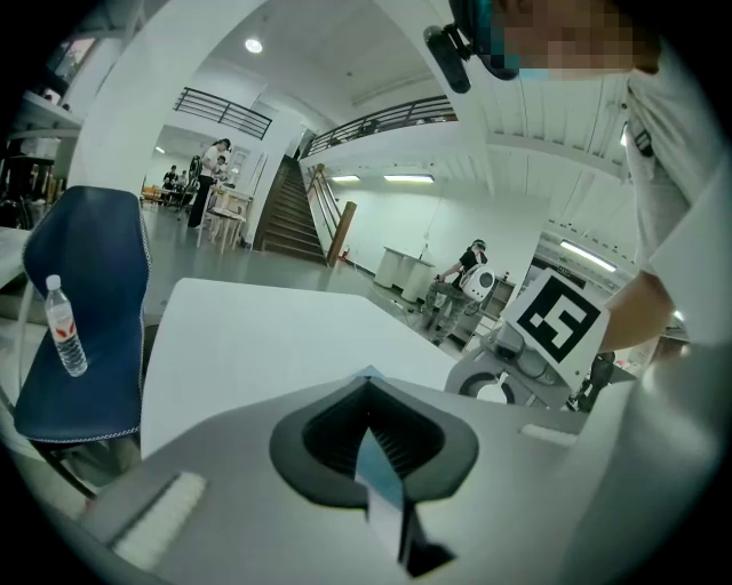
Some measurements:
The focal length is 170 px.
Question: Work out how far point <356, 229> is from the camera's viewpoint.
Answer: It's about 157 inches away.

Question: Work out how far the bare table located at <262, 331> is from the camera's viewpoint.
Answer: It's about 11 inches away.

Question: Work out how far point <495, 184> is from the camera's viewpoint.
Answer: It's about 86 inches away.

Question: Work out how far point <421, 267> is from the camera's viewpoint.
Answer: It's about 108 inches away.

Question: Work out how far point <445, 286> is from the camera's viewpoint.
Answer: It's about 83 inches away.

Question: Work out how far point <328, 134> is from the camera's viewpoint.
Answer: It's about 153 inches away.

